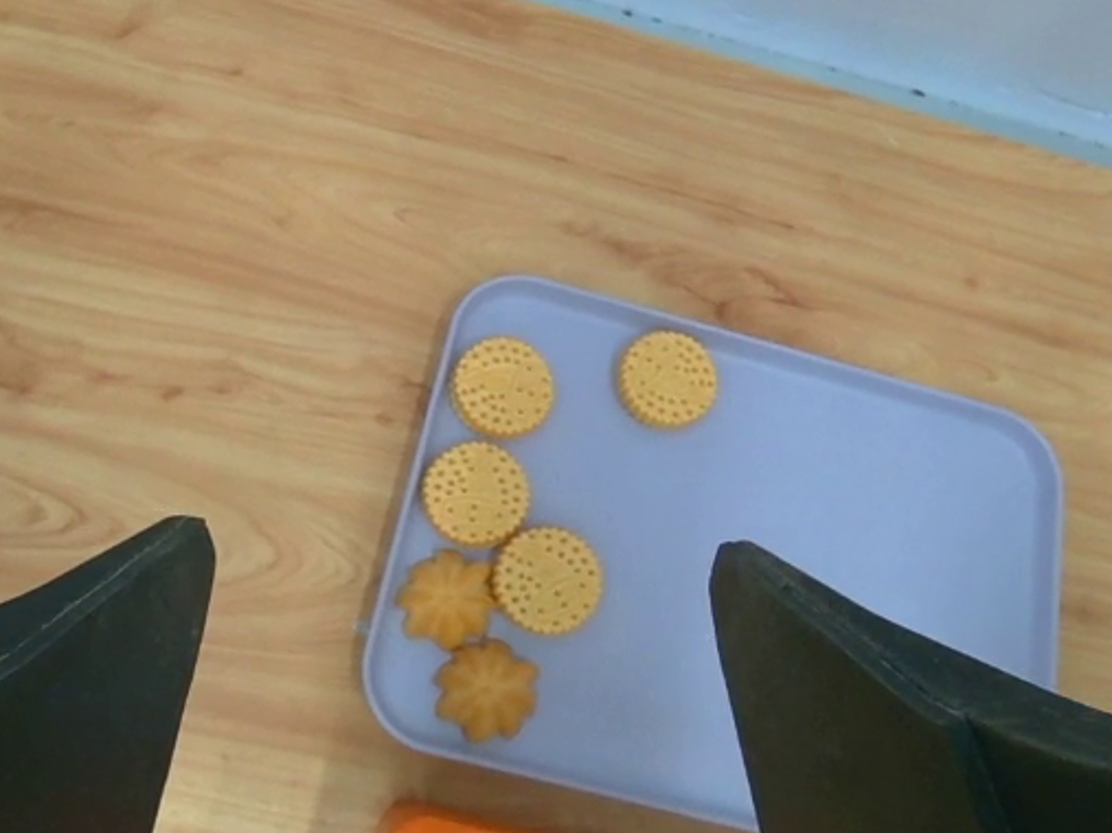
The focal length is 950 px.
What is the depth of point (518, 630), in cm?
41.8
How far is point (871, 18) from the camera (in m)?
0.508
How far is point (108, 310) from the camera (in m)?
0.435
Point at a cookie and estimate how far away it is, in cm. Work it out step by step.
Location: (505, 386)
Edges: (452, 386), (553, 386)
Size in pixels = 553 - 452 = 101 px
Real size ≈ 4.8 cm
Depth = focal length * real size / size in pixels = 950 * 4.8 / 101 = 45.1 cm
